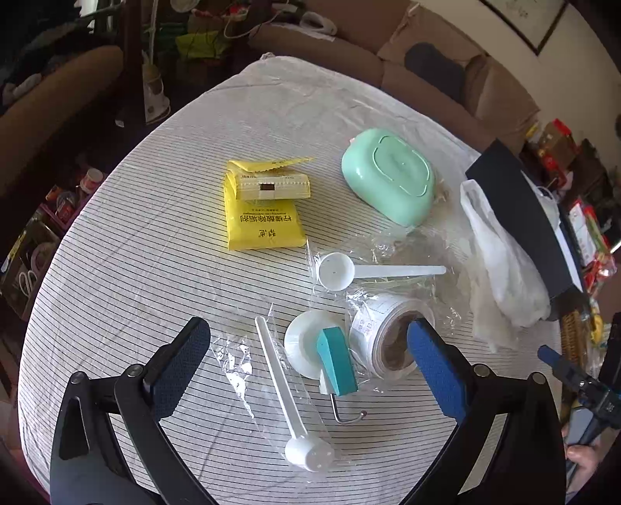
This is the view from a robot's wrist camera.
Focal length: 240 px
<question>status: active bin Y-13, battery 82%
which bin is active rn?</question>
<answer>Y-13</answer>
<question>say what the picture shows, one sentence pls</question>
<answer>A gripper's view of a striped-cloth table with small household items on it, including a yellow packet, a green container and white plastic scoops.</answer>
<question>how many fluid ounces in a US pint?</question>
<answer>16 fl oz</answer>
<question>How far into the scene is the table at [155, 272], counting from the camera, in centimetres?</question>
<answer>15.0</answer>
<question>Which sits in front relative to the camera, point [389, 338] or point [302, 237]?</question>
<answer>point [389, 338]</answer>
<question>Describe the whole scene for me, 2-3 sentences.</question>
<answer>A round table with a white striped cover holds a yellow packet, a green oval container, two white scoops in clear plastic, a roll of white tape-like material and a white and teal piece with a metal hook. Black gripper fingers with dark blue pads reach in from the bottom edge. Behind the table there's a brown couch and a cluttered room, with a black box and white plastic at the right of the table.</answer>
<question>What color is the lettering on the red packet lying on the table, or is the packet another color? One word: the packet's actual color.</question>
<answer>Yellow</answer>
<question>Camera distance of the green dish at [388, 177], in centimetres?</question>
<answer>24.2</answer>
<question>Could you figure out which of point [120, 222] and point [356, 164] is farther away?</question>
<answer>point [356, 164]</answer>
